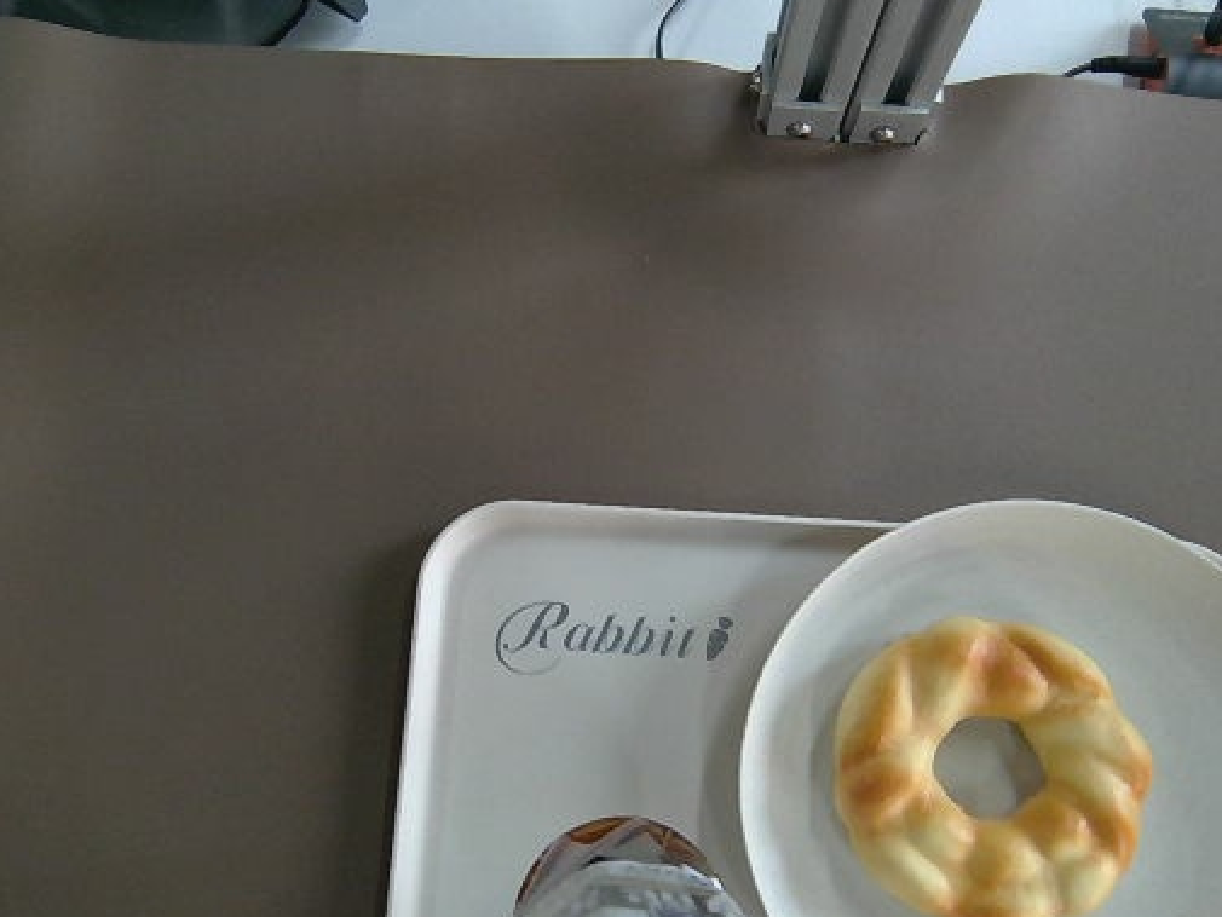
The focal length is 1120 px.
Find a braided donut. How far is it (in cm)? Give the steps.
Location: (1015, 874)
Edges: (834, 741), (1141, 809)
Size in the image = √((1141 − 834)² + (809 − 741)²) = 314 px
Actual size ≈ 10.0 cm
Distance from the camera = focal length × actual size ÷ size in the image = 1120 × 10.0 ÷ 314 = 35.7 cm
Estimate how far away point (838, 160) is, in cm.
45.0
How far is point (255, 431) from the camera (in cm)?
43.8
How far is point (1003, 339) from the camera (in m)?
0.433
